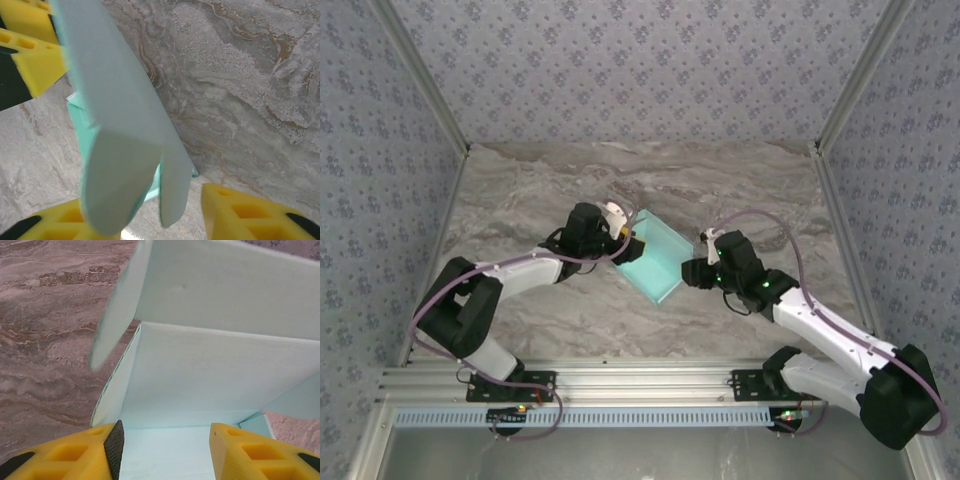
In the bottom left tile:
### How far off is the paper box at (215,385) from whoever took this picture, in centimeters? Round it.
14 centimeters

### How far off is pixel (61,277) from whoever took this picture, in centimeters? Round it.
28 centimeters

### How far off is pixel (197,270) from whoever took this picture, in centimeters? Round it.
7 centimeters

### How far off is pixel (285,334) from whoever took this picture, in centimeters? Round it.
11 centimeters

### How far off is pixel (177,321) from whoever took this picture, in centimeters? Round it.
9 centimeters

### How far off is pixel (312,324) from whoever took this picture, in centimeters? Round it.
10 centimeters

